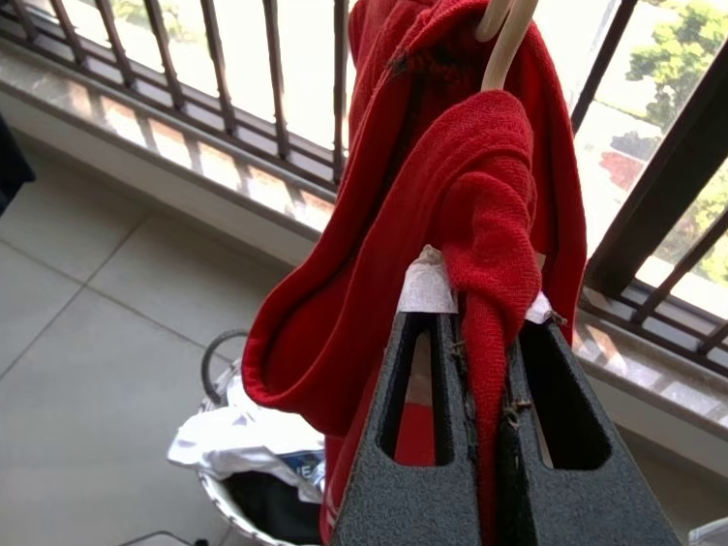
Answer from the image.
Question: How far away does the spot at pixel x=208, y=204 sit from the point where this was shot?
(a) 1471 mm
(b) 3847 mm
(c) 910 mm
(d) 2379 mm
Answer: (a) 1471 mm

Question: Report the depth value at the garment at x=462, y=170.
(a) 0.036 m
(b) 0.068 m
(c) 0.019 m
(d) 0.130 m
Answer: (d) 0.130 m

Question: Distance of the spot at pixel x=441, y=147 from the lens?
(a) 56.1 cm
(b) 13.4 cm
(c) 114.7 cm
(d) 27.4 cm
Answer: (b) 13.4 cm

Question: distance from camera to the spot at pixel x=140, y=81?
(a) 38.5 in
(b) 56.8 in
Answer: (b) 56.8 in

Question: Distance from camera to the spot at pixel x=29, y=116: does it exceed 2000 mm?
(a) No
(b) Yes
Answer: (a) No

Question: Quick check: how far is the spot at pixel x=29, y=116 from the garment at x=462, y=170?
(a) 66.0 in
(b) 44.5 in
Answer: (a) 66.0 in

